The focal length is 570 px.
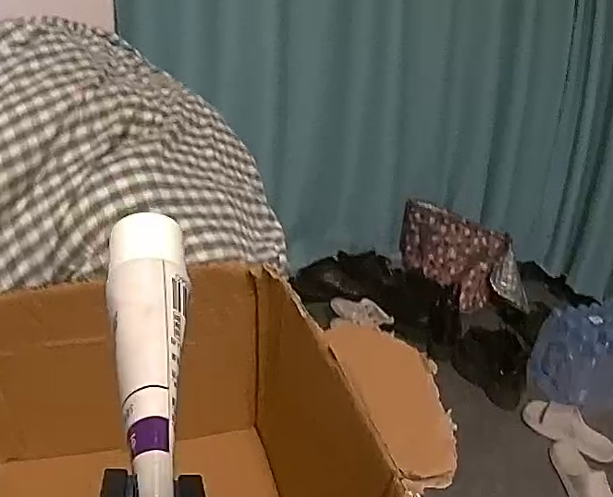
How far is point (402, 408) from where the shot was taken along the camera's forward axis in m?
0.250

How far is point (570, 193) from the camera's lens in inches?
80.59

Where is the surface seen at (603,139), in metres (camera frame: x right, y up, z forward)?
(1.123, 0.434, 1.898)

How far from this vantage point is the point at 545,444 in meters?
1.349

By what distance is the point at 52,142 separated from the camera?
503mm

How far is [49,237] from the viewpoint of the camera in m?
0.480

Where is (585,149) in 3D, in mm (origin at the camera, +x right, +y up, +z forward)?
(1065, 398, 1947)

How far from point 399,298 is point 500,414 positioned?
0.472 meters

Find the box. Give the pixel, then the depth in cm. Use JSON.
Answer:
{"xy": [300, 369], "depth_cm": 32.8}

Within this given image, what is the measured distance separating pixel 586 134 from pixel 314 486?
201.7 cm

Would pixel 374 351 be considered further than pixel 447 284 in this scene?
No

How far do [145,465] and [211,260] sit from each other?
1.436ft

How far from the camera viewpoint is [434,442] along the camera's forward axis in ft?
0.761

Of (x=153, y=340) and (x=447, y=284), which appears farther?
(x=447, y=284)

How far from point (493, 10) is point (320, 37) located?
63.5cm

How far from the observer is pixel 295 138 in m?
1.637

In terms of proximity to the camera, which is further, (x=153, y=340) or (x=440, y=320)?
(x=440, y=320)

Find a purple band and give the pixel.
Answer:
(151, 434)

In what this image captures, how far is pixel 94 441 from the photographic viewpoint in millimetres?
391
